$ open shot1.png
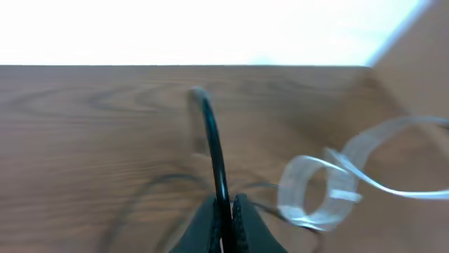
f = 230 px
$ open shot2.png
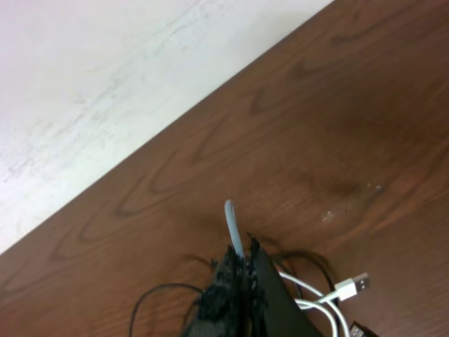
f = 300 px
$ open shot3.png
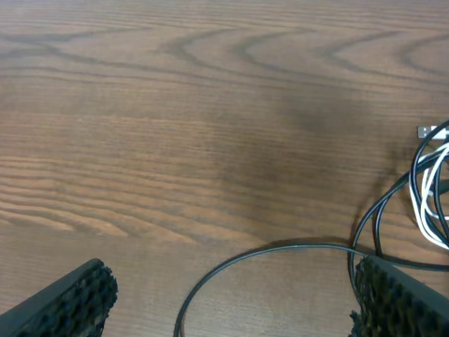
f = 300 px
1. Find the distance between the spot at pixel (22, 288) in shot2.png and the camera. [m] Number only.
0.687
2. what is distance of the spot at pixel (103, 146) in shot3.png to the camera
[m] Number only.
0.361
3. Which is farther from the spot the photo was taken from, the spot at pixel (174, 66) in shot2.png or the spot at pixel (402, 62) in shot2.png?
spot at pixel (174, 66) in shot2.png
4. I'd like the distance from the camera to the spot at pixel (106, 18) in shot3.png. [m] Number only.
0.442
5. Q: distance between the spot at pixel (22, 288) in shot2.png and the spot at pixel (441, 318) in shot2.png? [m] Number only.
0.784
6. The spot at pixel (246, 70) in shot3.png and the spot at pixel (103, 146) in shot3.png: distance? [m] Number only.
0.197
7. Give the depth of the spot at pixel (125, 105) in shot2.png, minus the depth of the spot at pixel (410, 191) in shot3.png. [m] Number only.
0.230
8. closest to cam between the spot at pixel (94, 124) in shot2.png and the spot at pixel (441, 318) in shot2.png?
spot at pixel (441, 318) in shot2.png
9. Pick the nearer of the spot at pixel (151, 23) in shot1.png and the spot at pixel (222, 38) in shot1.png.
spot at pixel (151, 23) in shot1.png
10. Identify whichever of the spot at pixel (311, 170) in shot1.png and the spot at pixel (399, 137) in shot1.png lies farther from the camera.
spot at pixel (399, 137) in shot1.png
